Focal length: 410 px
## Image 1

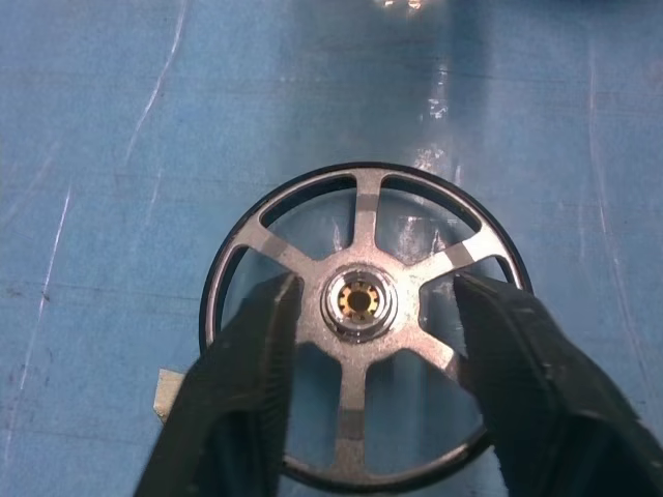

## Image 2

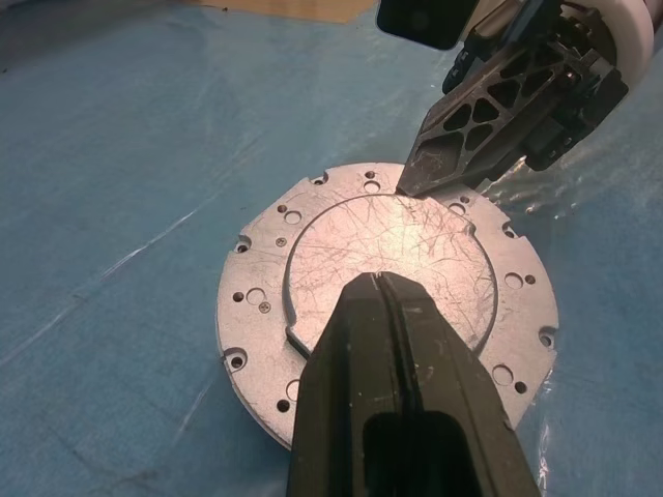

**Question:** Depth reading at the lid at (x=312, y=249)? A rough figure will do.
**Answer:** 12 cm

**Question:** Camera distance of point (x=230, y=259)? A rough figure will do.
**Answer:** 12 cm

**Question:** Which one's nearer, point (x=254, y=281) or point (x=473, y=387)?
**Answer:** point (x=473, y=387)

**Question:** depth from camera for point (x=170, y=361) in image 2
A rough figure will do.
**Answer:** 14 cm

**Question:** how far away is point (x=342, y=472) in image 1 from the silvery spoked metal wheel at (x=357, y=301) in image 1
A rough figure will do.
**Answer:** 4 cm

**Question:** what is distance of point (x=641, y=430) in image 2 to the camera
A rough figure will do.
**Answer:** 12 cm

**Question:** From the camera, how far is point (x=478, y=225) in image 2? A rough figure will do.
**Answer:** 13 cm

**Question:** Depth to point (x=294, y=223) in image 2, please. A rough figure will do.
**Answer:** 13 cm

